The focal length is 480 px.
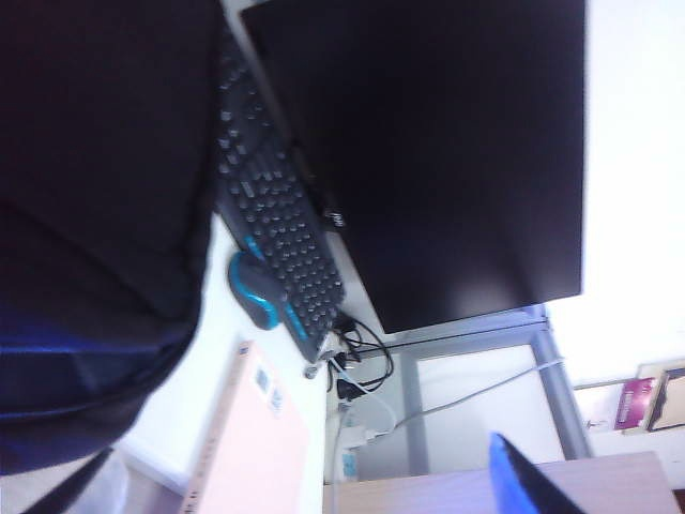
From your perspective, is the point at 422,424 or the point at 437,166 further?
the point at 422,424

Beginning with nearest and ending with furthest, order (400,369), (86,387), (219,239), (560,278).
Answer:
1. (86,387)
2. (219,239)
3. (560,278)
4. (400,369)

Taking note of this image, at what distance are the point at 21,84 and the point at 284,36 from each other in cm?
34.3

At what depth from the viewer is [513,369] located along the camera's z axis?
3.188 feet

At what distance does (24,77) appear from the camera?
186 mm

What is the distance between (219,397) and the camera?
1.424 ft

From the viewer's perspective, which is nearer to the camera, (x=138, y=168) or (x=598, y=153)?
(x=138, y=168)

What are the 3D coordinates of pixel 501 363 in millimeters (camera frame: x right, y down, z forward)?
(304, 214, 988)

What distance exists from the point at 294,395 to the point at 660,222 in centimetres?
62.1

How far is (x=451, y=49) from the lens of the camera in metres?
0.491

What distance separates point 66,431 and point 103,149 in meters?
0.123

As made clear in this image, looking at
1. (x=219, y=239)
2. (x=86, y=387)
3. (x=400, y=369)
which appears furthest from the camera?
(x=400, y=369)

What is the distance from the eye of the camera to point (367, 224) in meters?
0.651

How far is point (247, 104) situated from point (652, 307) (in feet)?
2.757

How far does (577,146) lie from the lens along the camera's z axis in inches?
22.36

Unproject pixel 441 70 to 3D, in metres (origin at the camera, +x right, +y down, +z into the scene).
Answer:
(0.093, -0.195, 0.506)

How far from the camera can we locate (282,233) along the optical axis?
1.888 feet

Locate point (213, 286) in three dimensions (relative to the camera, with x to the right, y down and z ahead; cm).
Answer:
(-13.1, 2.7, 46.3)

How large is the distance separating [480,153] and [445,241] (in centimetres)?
14.2

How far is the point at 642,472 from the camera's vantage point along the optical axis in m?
0.680

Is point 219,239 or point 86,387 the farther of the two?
point 219,239

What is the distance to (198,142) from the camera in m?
0.278

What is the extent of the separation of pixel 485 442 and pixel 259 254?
61.4 cm
